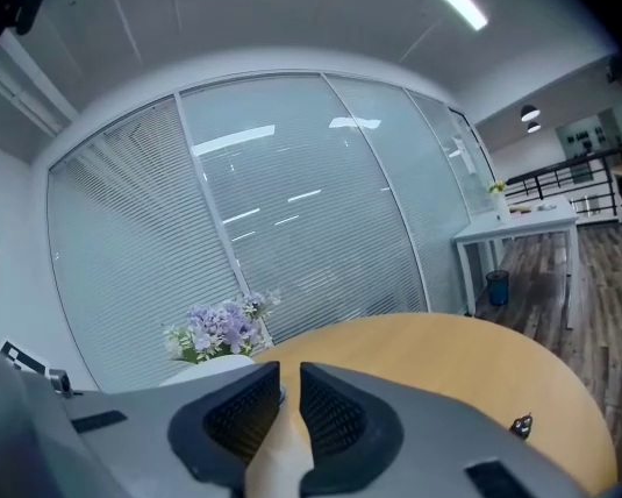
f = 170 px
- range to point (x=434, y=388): 230 mm.
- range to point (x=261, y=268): 764 mm.
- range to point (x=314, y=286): 833 mm.
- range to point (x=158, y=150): 655 mm.
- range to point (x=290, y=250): 817 mm.
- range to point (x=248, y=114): 841 mm.
